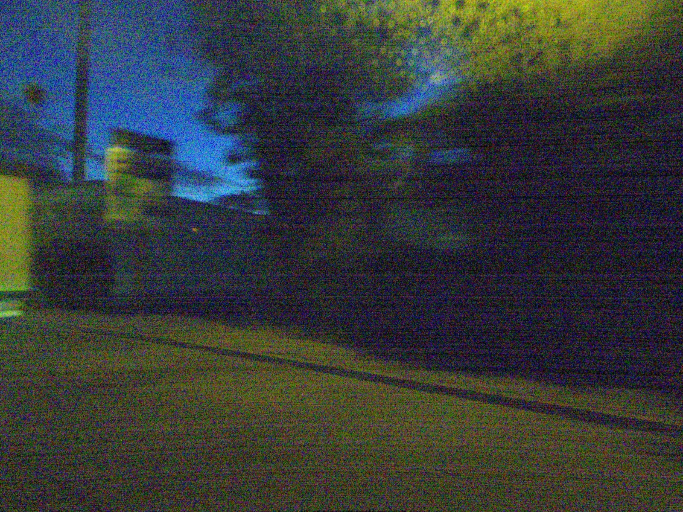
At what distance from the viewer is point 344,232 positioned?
8610 mm

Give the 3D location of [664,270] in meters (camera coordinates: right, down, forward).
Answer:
(3.92, 0.17, 4.99)

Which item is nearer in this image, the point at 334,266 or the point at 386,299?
the point at 386,299

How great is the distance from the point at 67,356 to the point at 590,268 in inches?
324

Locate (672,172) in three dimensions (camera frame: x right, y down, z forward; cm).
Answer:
(454, -111, 566)

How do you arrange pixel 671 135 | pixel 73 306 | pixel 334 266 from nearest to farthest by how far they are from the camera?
pixel 671 135, pixel 334 266, pixel 73 306

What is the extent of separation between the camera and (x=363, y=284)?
26.6ft

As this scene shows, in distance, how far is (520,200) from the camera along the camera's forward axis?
5.64 m

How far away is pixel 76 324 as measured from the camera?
410 inches

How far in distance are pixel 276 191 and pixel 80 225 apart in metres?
9.75

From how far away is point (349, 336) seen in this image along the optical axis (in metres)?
7.79

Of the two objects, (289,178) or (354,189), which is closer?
(354,189)

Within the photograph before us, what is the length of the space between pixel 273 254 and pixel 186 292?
1126 cm

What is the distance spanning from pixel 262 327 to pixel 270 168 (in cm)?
388

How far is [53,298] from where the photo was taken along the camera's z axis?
48.9ft

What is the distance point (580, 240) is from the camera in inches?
210

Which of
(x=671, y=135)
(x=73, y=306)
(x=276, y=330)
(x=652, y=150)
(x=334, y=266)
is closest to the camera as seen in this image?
(x=671, y=135)

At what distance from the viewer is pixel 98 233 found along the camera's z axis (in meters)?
15.7

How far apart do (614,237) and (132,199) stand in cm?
1294

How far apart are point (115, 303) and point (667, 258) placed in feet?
55.5

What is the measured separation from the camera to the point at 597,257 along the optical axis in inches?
207

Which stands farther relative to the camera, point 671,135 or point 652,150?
point 652,150

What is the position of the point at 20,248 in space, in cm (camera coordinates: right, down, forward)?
(-853, -18, 1138)
